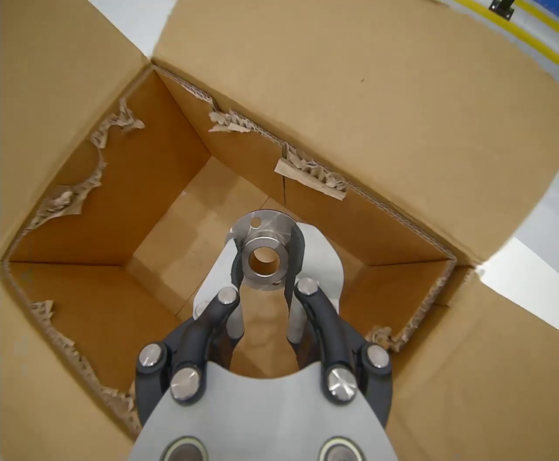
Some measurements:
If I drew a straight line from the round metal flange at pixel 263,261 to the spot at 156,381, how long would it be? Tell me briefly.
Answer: Just about 78 millimetres.
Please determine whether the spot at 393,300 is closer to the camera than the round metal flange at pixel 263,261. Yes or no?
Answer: No.
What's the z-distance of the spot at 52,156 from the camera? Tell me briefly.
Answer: 157 millimetres or so.
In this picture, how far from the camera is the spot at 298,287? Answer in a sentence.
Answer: It's roughly 88 millimetres from the lens.
